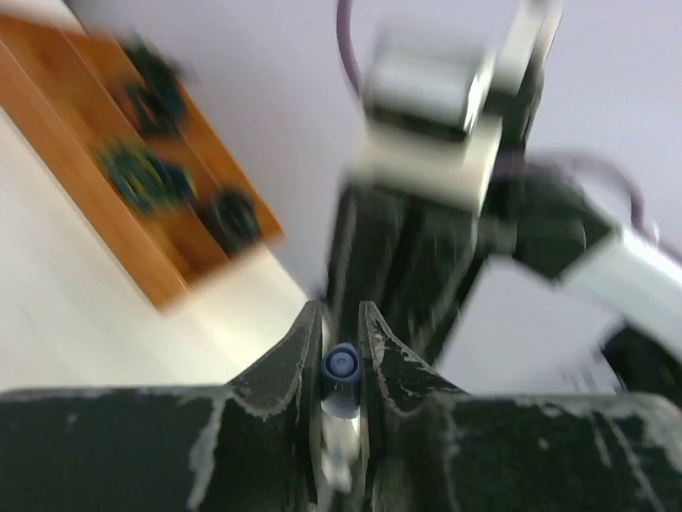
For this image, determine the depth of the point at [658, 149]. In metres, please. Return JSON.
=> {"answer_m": 0.598}
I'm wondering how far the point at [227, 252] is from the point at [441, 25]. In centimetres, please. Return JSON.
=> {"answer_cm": 42.9}
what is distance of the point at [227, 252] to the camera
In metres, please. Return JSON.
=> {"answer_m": 0.501}
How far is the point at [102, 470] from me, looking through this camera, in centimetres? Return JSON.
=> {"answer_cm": 3.0}
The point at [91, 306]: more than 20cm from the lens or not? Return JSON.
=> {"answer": true}
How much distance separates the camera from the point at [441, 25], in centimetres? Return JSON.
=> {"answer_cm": 57.8}
